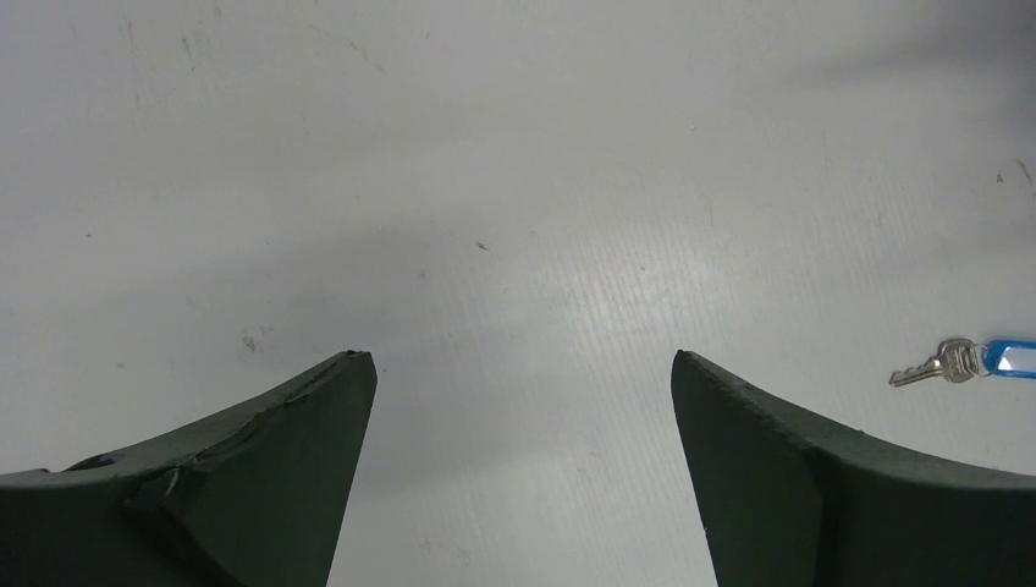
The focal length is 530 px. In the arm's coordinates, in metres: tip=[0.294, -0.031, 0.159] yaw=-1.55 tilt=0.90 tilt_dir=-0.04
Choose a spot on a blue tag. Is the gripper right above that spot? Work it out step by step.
Blue tag: at (1008, 360)
Going straight down, the gripper lands at: (504, 336)
Offset right in the picture ≈ 0.282 m
Offset up in the picture ≈ -0.014 m
Picture right, in the arm's axes = (cos(yaw), sin(yaw)) = (cos(-1.55), sin(-1.55)) = (0.021, -1.000)
Picture up, in the arm's axes = (-sin(yaw), cos(yaw)) = (1.000, 0.021)
Move = offset right × picture right + offset up × picture up = 0.282 × (0.021, -1.000) + (-0.014) × (1.000, 0.021) = (-0.008, -0.282) m
Goal = tip + move = (0.294, -0.031) + (-0.008, -0.282) = (0.286, -0.313) m
Distance to move = √((-0.008)² + (-0.282)²) = 0.282 m
Lined up (within 0.02 m)? 0.282 ≥ 0.02, so no
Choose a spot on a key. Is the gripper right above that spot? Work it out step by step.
Key: at (951, 366)
Going straight down, the gripper lands at: (504, 336)
Offset right in the picture ≈ 0.250 m
Offset up in the picture ≈ -0.017 m
Picture right, in the arm's axes = (cos(yaw), sin(yaw)) = (cos(-1.55), sin(-1.55)) = (0.021, -1.000)
Picture up, in the arm's axes = (-sin(yaw), cos(yaw)) = (1.000, 0.021)
Move = offset right × picture right + offset up × picture up = 0.250 × (0.021, -1.000) + (-0.017) × (1.000, 0.021) = (-0.012, -0.250) m
Goal = tip + move = (0.294, -0.031) + (-0.012, -0.250) = (0.282, -0.281) m
Distance to move = √((-0.012)² + (-0.250)²) = 0.250 m
Lined up (within 0.02 m)? 0.250 ≥ 0.02, so no
